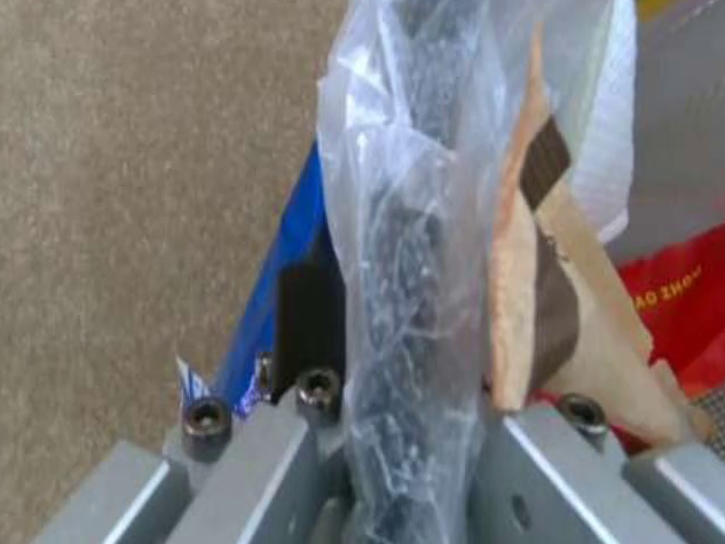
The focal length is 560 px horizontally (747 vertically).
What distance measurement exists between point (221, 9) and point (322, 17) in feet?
0.281

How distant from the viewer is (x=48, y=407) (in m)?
0.361

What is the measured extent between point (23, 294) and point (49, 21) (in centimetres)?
17.7

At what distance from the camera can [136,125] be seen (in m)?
0.418

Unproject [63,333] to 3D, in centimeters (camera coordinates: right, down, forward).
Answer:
(-21.0, 3.3, 37.2)

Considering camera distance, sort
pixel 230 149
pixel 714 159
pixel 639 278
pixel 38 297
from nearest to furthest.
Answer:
pixel 714 159
pixel 639 278
pixel 38 297
pixel 230 149

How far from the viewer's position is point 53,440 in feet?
1.176

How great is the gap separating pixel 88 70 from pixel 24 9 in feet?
0.235

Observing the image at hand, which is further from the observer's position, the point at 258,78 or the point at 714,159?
the point at 258,78

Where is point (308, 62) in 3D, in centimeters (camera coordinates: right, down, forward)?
(-4.5, -13.0, 45.9)

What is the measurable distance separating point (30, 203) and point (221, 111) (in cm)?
15.3

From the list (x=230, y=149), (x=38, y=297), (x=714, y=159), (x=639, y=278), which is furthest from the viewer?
(x=230, y=149)

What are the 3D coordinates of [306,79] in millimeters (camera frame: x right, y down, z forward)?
(-47, -119, 455)

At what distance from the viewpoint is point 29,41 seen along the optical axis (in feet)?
1.376

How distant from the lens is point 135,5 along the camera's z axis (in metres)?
0.445

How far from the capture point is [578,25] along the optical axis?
0.105 m

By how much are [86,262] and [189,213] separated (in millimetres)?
79

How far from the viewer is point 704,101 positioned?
0.679ft

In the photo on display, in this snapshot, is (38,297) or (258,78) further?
(258,78)

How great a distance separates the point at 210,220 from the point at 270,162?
0.059 m

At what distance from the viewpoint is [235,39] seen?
1.487ft

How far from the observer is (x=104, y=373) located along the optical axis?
0.371 m
